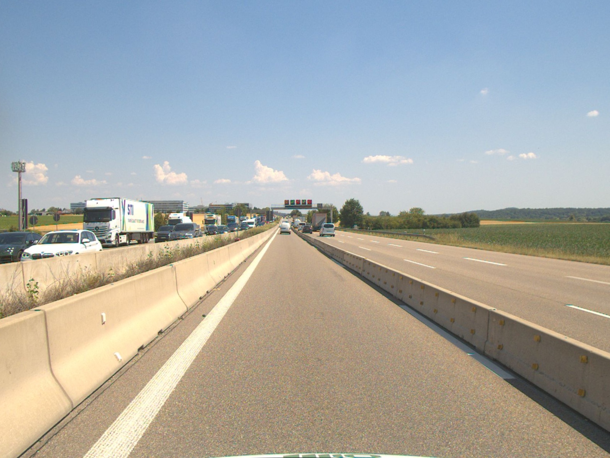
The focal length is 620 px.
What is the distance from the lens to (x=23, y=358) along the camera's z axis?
4.43 m

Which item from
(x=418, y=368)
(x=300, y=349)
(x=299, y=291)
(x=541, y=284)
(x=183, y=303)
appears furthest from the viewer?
(x=541, y=284)

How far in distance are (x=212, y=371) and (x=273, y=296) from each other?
7.04m

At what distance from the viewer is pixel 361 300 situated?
43.1 ft

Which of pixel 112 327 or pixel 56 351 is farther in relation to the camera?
pixel 112 327

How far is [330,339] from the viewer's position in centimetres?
852

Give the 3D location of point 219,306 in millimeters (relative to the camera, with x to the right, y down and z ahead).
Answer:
(-1640, 1403, 11715)

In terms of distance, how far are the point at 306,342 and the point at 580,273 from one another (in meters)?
16.8

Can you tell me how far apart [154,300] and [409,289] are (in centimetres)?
578

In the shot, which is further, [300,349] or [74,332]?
[300,349]

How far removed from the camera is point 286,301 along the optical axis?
12614mm

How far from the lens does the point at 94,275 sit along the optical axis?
1472cm

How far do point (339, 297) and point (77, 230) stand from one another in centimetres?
1301

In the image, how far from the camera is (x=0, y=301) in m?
9.70

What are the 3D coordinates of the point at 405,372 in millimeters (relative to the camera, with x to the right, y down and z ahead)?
(1068, 1462, 6595)

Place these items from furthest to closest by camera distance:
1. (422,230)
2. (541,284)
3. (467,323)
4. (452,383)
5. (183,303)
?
(422,230) > (541,284) > (183,303) > (467,323) > (452,383)

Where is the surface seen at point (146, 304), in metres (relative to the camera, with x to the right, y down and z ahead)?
(-2.19, 0.99, 8.46)

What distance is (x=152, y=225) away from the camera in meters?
65.8

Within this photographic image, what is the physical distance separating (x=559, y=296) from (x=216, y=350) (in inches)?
385

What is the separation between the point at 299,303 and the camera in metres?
12.4

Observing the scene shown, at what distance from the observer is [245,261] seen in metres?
26.2

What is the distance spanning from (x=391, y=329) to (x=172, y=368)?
3.89 m

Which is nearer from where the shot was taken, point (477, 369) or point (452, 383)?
point (452, 383)
